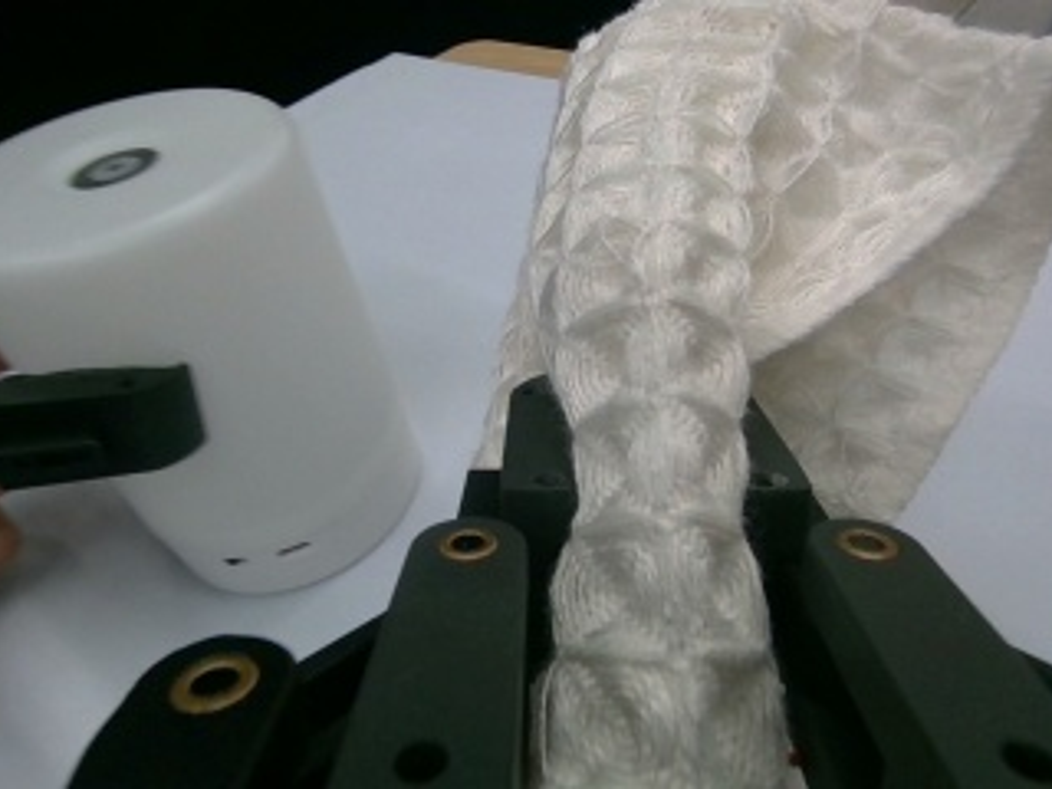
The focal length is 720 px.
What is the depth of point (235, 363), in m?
0.159
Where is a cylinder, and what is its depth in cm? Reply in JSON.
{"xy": [182, 310], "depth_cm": 14.7}
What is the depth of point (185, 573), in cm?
23.0
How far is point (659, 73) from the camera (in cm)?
10.1
